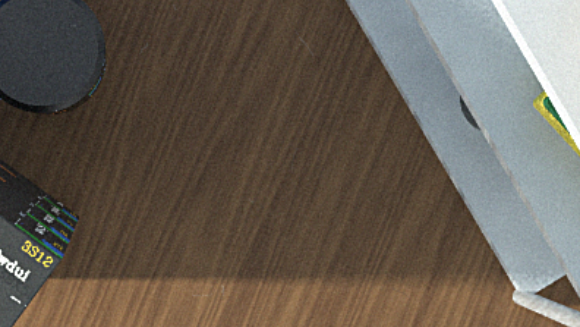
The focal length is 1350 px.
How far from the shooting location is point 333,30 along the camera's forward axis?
90.2 centimetres

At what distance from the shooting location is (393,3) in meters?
0.89

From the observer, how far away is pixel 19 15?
767 mm

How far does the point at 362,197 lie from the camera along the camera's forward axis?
2.975 feet

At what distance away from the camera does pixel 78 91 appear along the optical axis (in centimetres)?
77.3

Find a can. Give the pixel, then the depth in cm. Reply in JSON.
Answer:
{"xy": [41, 50], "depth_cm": 76.9}

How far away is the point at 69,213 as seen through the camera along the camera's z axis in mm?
854

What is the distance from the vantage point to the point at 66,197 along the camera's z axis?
2.894 ft

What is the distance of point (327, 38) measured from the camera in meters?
0.90
